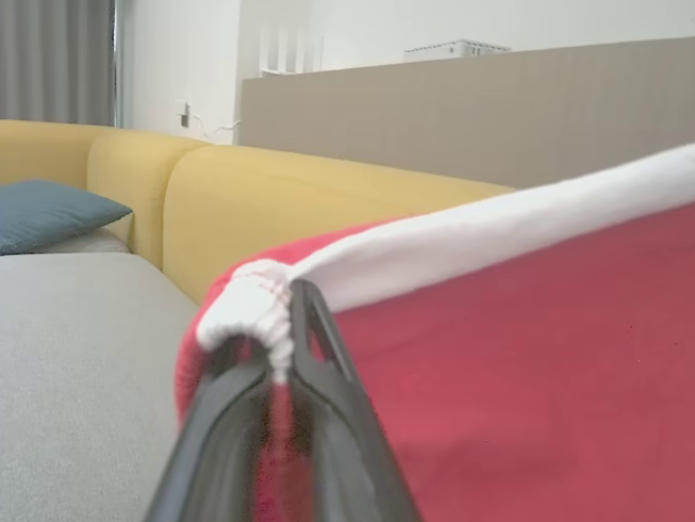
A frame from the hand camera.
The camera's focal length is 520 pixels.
What's the distance from my viewpoint to the surface at x=26, y=193?
Answer:
Approx. 149cm
I want to know how far the surface at x=475, y=114 is from the camera.
Answer:
Approx. 96cm
depth from camera for the blue cushion at x=16, y=214
Answer:
Approx. 135cm
